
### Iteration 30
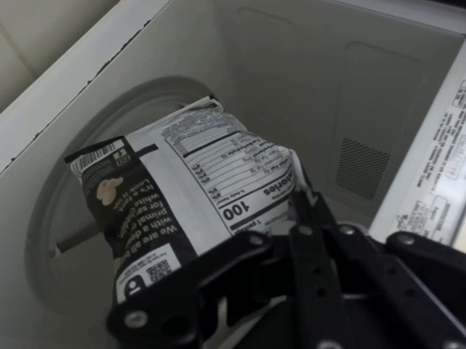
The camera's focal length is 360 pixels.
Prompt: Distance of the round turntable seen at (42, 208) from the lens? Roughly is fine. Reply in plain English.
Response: About 27 centimetres from the camera.


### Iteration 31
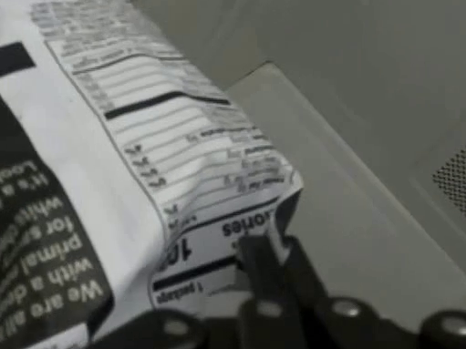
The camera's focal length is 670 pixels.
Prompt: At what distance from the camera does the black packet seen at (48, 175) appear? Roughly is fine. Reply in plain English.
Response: The depth is 18 centimetres.

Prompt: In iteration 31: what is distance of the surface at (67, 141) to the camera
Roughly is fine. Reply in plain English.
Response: I'd estimate 18 centimetres.

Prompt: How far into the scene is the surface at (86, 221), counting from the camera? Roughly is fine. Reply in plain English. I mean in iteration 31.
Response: The depth is 17 centimetres.

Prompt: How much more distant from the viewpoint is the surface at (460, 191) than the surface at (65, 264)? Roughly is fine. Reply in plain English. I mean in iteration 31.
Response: Approximately 26 centimetres.

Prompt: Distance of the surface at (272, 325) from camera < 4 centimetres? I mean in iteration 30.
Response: no

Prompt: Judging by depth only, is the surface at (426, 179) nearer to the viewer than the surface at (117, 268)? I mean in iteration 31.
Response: no

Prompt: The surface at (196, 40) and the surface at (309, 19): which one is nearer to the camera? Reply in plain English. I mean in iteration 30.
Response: I'd say the surface at (309, 19).

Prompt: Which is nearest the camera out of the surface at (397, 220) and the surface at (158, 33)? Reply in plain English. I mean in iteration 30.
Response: That would be the surface at (397, 220).

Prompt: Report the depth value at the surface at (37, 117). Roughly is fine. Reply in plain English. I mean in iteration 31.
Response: 18 centimetres from the camera.

